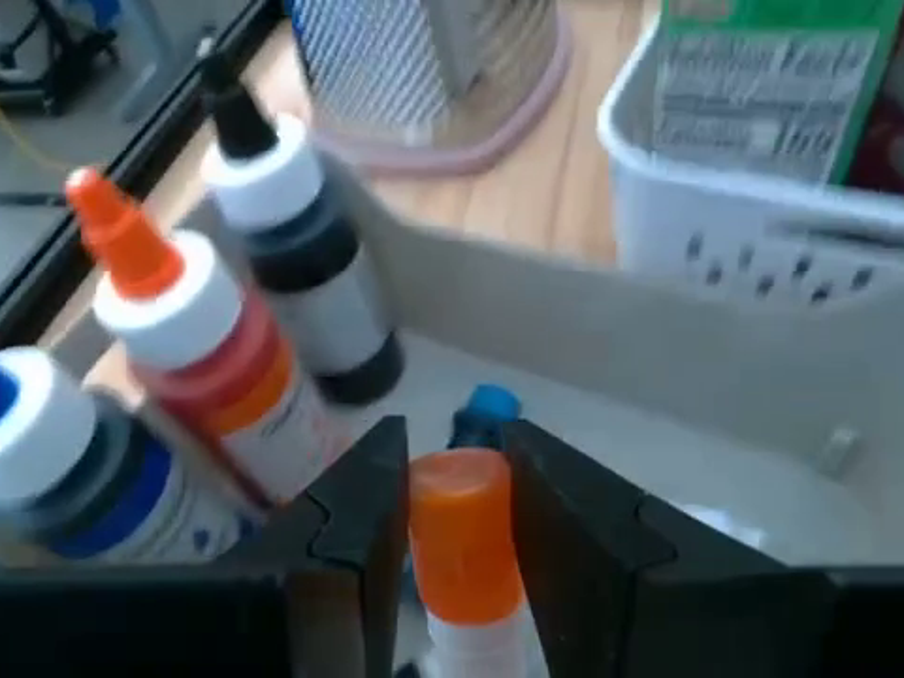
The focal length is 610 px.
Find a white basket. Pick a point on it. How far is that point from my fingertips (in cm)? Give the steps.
Where the fingertips would meet: at (459, 451), depth: about 11.0 cm
White basket: at (780, 242), depth: about 12.6 cm
Ahead = object depth - fingertip depth = 12.6 - 11.0 = 1.6 cm
Right of the fingertips: about 6.8 cm
Down from the fingertips: about -4.0 cm
Total distance = sqrt(ahead^2 + right^2 + down^2) = sqrt(1.6^2 + 6.8^2 + (-4.0)^2) = 8.0 cm
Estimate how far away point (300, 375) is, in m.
0.161
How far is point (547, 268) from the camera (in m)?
0.167
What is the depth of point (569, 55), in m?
0.322
